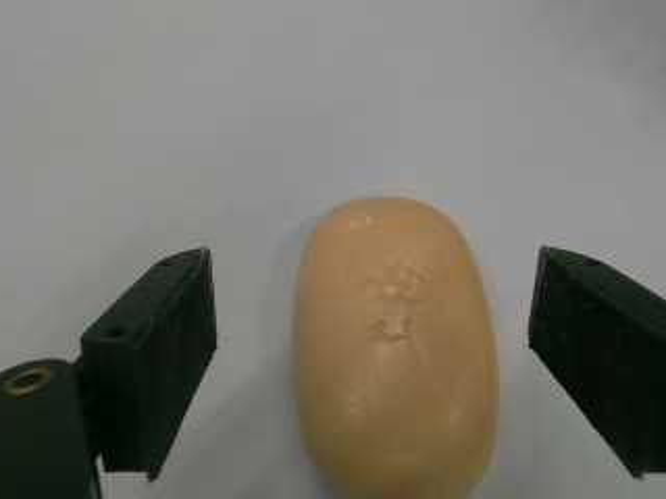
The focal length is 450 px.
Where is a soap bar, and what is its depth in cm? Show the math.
Location: (394, 344)
Endpoints: (294, 348), (494, 348)
Size in the image = 494 − 294 = 200 px
Actual size ≈ 5.6 cm
Depth = focal length × actual size ÷ size in the image = 450 × 5.6 ÷ 200 = 12.6 cm
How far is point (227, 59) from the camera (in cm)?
21.4
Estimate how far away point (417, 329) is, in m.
0.123
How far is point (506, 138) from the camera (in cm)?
18.9
